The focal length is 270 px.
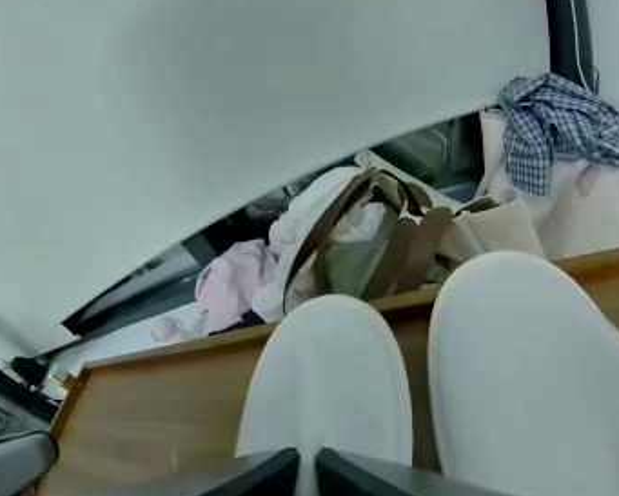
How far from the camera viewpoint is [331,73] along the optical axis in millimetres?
458

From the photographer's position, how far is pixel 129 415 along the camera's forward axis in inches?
8.00

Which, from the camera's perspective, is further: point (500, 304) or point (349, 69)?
point (349, 69)

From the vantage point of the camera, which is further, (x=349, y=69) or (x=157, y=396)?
(x=349, y=69)

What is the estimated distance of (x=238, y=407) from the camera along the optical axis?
16.7 cm

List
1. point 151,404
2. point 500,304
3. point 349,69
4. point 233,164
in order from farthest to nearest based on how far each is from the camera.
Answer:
point 233,164
point 349,69
point 151,404
point 500,304

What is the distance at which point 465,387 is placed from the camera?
0.107 m

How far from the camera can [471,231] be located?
0.294 metres

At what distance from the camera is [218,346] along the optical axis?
213 mm

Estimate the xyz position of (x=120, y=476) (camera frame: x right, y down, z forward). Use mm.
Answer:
(-164, 181, 150)

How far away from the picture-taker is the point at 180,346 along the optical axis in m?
0.234

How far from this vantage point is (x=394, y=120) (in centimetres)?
50.7

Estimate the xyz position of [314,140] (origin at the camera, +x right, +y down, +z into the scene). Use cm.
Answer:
(1.0, -20.5, 53.1)

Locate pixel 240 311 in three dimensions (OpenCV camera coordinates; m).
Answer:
(-0.160, 0.142, 0.607)

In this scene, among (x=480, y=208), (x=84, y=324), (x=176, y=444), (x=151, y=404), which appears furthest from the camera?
(x=84, y=324)

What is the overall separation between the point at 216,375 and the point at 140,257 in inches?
23.94

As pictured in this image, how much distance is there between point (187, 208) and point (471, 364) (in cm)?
61.7

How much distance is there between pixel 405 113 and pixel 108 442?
652mm

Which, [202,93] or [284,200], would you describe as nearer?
[202,93]

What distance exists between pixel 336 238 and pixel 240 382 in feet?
0.933

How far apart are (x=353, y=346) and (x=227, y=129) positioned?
1.629 ft

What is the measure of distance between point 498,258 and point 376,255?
0.257 metres

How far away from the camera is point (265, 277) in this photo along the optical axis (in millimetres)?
622
